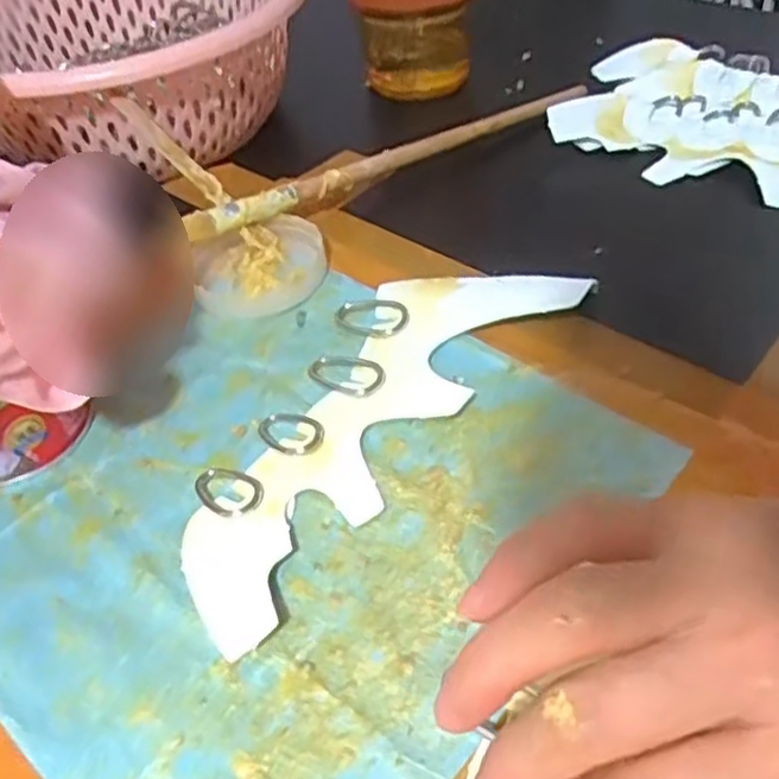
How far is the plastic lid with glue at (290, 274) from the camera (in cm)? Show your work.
Edges: (195, 293), (325, 248)
Actual span ≈ 6.6 cm
Span in pixels = √((325 - 195)² + (293 - 248)²) = 138 px
Focal length ≈ 800 px
Distance from the camera = focal length · actual span / span in pixels = 800 · 6.6 / 138 = 38.3 cm
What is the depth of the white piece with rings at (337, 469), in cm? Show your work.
Edges: (565, 277), (216, 650)
Actual span ≈ 20.4 cm
Span in pixels = √((565 - 216)² + (650 - 277)²) = 511 px
Distance from the camera = focal length · actual span / span in pixels = 800 · 20.4 / 511 = 31.9 cm
